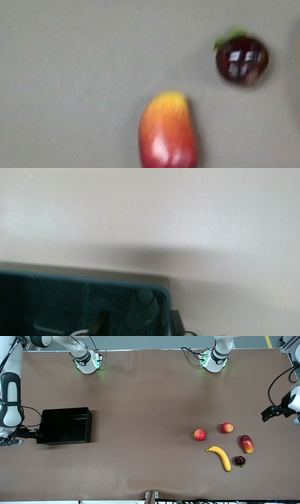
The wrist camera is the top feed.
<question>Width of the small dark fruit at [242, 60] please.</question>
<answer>I'd say 58 mm.</answer>
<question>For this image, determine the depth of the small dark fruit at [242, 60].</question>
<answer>Looks like 522 mm.</answer>
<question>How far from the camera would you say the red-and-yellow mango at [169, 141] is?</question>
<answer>I'd estimate 530 mm.</answer>
